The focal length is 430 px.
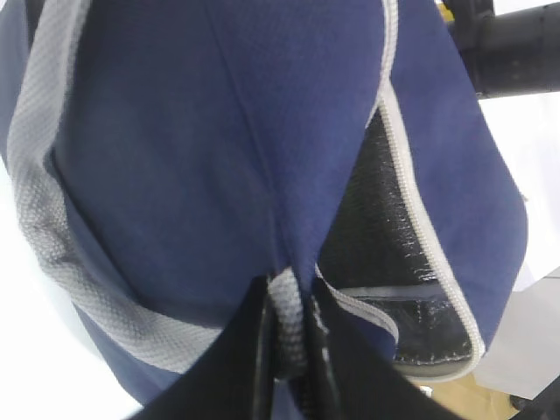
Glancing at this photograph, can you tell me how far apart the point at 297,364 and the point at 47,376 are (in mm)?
200

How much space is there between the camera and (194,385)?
0.228ft

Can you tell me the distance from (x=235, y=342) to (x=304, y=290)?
0.069 feet

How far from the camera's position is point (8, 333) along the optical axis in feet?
0.744

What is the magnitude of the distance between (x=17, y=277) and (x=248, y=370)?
0.208 m

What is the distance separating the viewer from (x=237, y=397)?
66mm

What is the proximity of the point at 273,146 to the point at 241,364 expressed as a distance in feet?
0.152

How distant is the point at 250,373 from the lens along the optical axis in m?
0.074

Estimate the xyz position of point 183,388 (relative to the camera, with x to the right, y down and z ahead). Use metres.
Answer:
(-0.015, 0.030, 0.068)

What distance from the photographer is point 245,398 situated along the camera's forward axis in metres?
0.066

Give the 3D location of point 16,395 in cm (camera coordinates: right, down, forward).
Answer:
(-13.7, 10.4, 22.5)

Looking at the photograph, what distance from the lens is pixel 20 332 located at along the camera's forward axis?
0.753 ft

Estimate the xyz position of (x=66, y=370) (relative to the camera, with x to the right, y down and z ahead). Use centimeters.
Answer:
(-11.7, 9.6, 23.9)

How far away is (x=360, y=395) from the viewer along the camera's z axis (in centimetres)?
6.7

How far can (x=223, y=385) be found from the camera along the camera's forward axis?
7.0 centimetres

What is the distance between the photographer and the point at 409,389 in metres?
0.069

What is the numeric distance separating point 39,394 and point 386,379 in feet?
0.748
